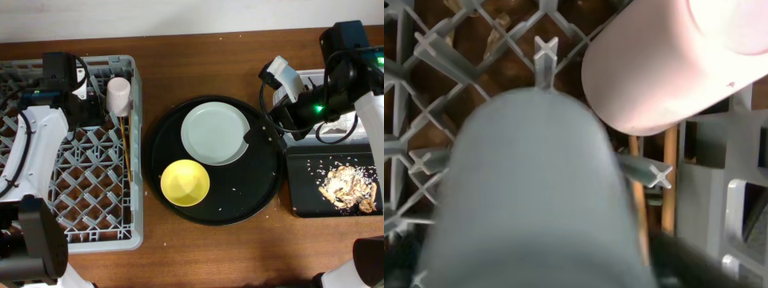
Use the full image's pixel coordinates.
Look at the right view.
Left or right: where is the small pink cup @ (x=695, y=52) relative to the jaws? right
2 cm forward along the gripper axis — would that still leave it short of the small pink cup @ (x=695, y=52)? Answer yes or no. yes
